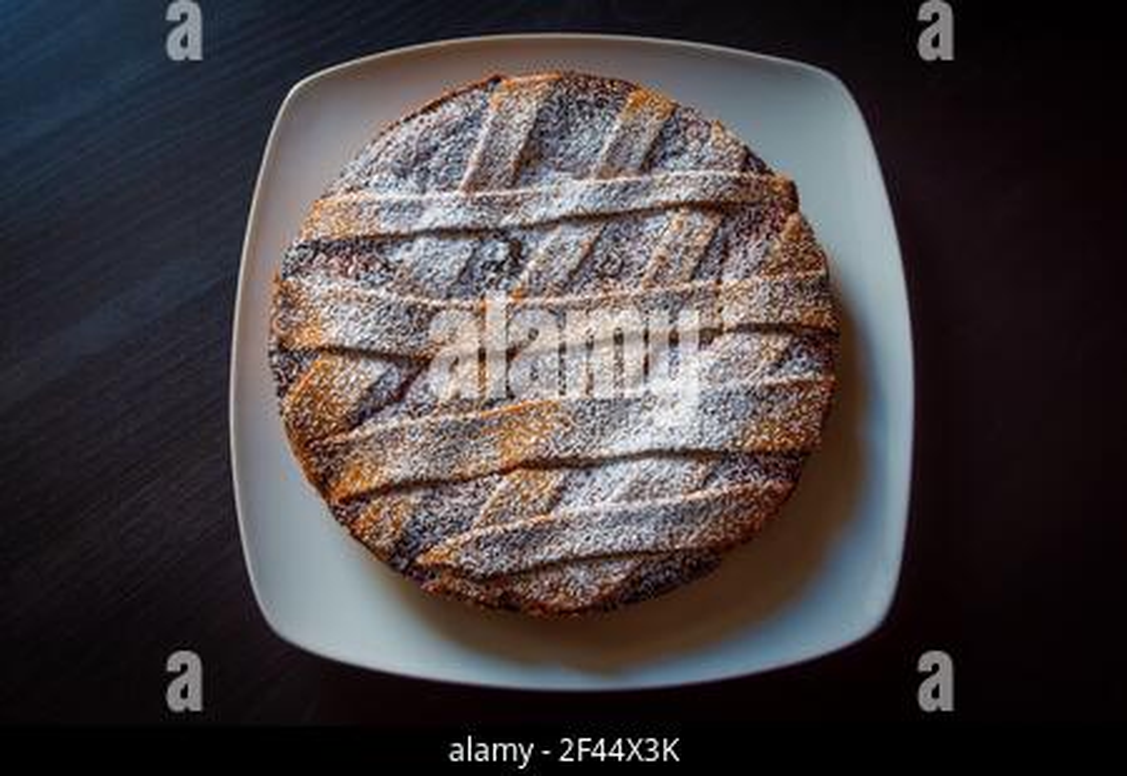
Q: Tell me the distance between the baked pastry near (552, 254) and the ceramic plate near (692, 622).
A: 173mm
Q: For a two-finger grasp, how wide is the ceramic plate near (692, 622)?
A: 293mm
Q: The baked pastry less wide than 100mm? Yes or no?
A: No
